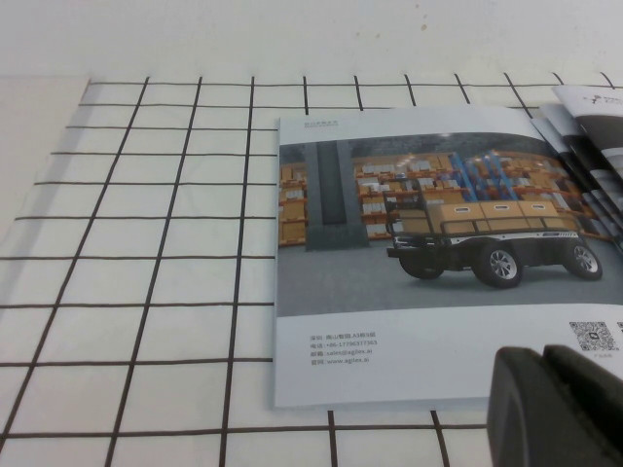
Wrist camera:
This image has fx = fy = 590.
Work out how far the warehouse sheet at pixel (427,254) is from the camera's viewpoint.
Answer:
approximately 349 mm
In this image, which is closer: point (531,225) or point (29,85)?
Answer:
point (531,225)
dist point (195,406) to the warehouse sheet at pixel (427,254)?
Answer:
approximately 159 mm
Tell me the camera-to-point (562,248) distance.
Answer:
approximately 351 mm
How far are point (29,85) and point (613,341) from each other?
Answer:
approximately 508 mm
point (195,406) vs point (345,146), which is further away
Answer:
point (345,146)
